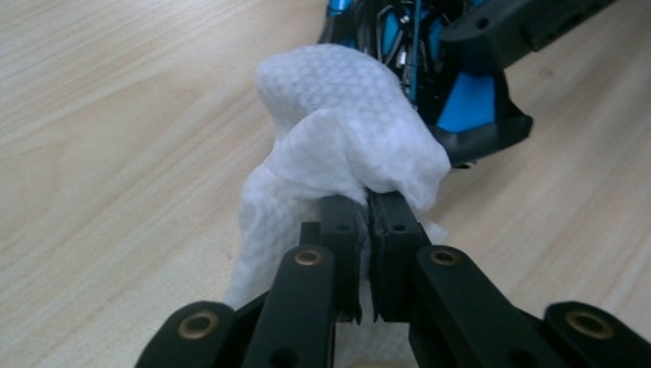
Q1. What distance is pixel (x=412, y=226) from the camera at, in m?
A1. About 0.069 m.

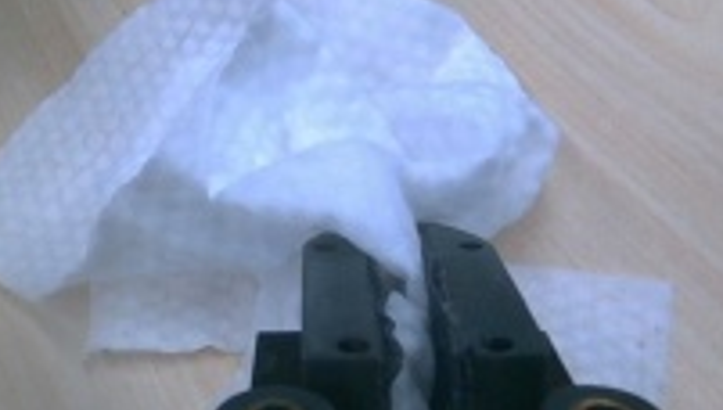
Q2. What distance is pixel (x=721, y=242) from the camera at, in m?
A2. About 0.121 m.

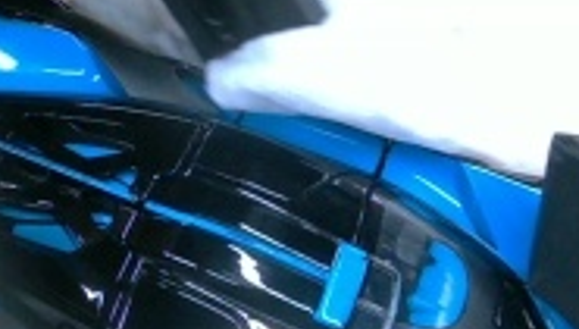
Q3. What distance is pixel (x=48, y=208) from the camera at, in m?
A3. About 0.095 m.

